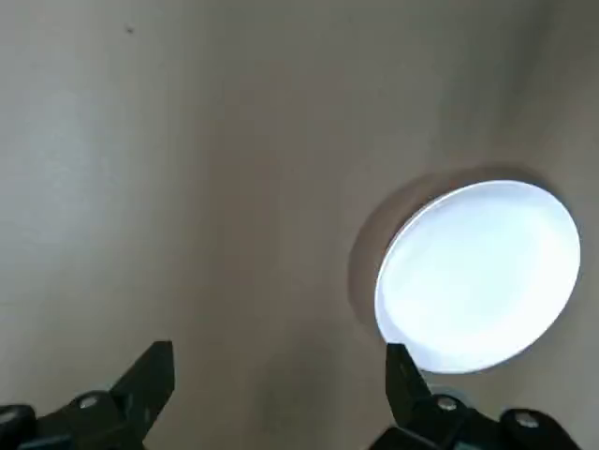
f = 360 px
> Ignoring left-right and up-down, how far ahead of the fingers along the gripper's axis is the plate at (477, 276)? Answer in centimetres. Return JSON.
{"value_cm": 17.8}
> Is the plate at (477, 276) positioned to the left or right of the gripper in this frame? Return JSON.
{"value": "right"}
